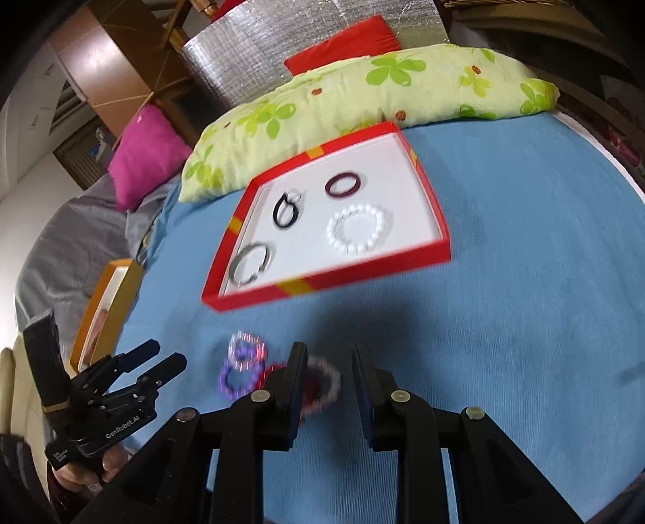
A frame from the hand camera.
The depth gap between the spot at column 412, row 194 and the farther spot at column 164, row 186 is 47.0 cm.
The spot at column 164, row 186 and the spot at column 511, row 302 are 99.9 cm apart.
The spot at column 390, row 297 has a depth from the camera of 19.7 cm.
The distance from the camera to the spot at column 296, row 302 is 23.7 cm.
The camera is separated from the spot at column 511, row 302 by 14.7 cm.
The estimated depth of the spot at column 280, row 462 from the camera is 16.0 cm.
From the lens, the spot at column 302, row 109 is about 34.0 cm away.
From the spot at column 280, row 462 to the spot at column 412, row 194 it is 28.7 cm.
